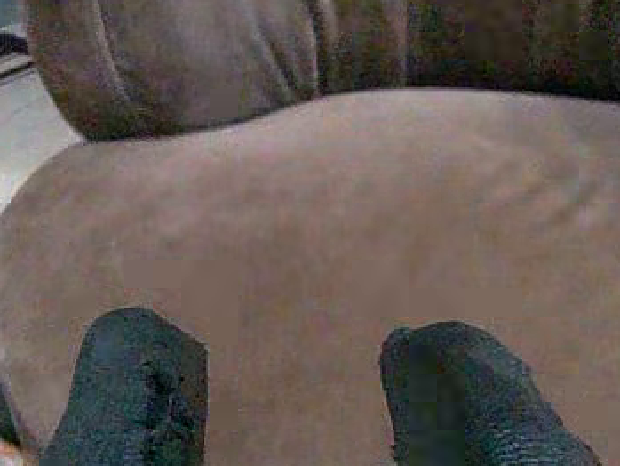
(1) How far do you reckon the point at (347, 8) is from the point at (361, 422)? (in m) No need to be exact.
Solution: I'd say 0.43 meters.
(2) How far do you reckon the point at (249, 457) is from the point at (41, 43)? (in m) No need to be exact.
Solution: I'd say 0.39 meters.
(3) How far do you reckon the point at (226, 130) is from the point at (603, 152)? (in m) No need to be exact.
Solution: I'd say 0.27 meters.
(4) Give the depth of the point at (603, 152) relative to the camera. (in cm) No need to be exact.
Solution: Maybe 51 centimeters.
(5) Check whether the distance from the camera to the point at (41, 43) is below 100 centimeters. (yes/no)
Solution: Yes.
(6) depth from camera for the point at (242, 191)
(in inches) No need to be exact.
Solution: 18 inches or so.
